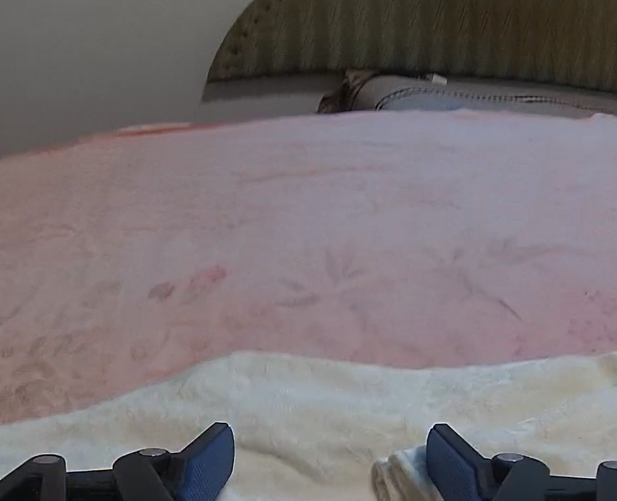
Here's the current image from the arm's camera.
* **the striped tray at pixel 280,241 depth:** No striped tray in this image.
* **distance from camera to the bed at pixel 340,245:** 34.2 cm.
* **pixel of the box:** No box in view.
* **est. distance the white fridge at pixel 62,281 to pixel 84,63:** Not in this picture.
